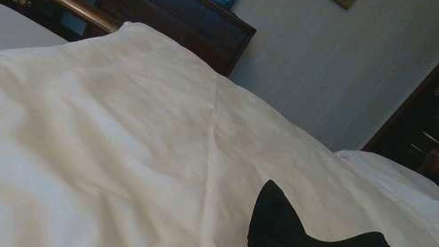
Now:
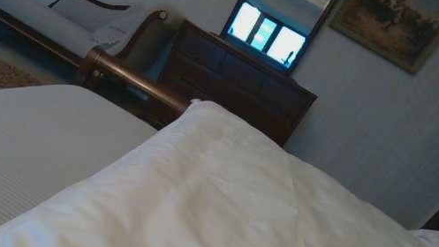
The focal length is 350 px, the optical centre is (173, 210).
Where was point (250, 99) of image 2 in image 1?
[190, 32]
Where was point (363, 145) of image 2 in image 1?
[301, 82]
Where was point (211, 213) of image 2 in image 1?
[122, 93]
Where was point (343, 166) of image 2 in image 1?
[282, 103]
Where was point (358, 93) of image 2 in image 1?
[296, 28]
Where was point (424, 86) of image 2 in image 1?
[356, 21]
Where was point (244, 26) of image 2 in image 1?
out of view
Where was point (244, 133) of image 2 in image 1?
[174, 51]
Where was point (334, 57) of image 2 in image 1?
out of view
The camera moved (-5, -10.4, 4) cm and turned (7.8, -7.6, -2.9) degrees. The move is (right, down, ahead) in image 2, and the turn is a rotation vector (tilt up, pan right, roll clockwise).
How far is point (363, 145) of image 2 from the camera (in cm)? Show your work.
In image 1: (301, 82)
Lens distortion: small
Corrected for the turn = (301, 82) rotated by (-7.8, 7.6, 2.9) degrees = (356, 136)
Shift in y = 136 - 145 = -9 px, too small to triangulate
Depth by eye ≈ 308.8 cm
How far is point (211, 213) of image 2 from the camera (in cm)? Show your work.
In image 1: (122, 93)
Lens distortion: small
Corrected for the turn = (122, 93) rotated by (-7.8, 7.6, 2.9) degrees = (174, 144)
Shift in y = 144 - 213 = -69 px
Pixels from centre = 144 - 210 = -66 px
Depth = (focal length * move down - pixels from centre * move ahead) / shift = (350 * (-10.4) - (-66) * 4) / (-69) = (-3640 - (-264)) / (-69) = -3376 / (-69) = 48.9 cm
